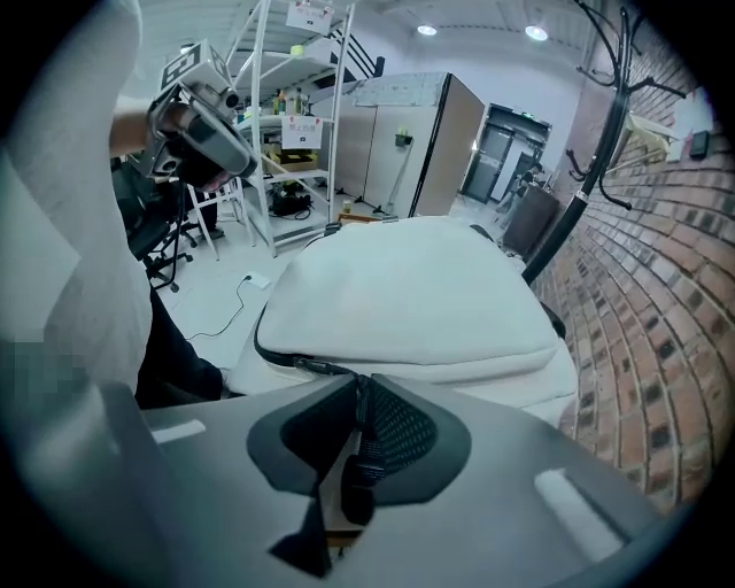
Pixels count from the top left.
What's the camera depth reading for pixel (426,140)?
Approximately 1426 mm

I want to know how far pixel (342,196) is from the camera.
Approximately 2606 mm

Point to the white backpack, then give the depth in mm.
(414,298), 135 mm

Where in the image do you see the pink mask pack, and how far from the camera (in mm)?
Not found

